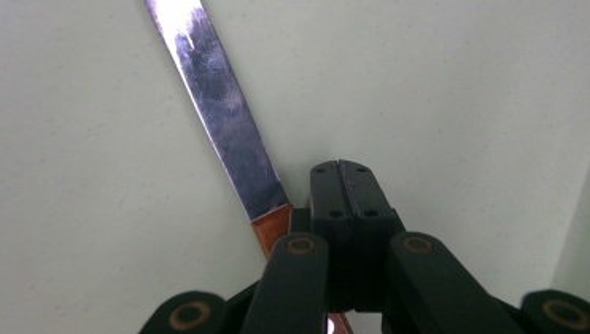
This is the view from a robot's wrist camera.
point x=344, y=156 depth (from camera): 12.0 centimetres
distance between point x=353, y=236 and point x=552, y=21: 13.5 centimetres
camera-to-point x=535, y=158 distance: 13.2 centimetres
